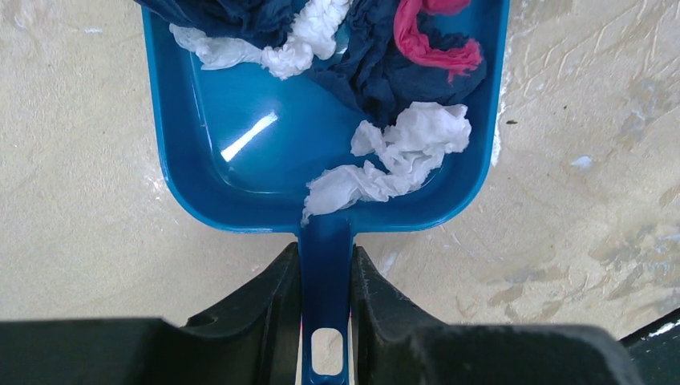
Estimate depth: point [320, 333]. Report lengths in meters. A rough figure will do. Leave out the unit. 0.14
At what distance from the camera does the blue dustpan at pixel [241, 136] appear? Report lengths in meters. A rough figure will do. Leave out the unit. 0.14
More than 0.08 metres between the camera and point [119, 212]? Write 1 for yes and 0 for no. 1
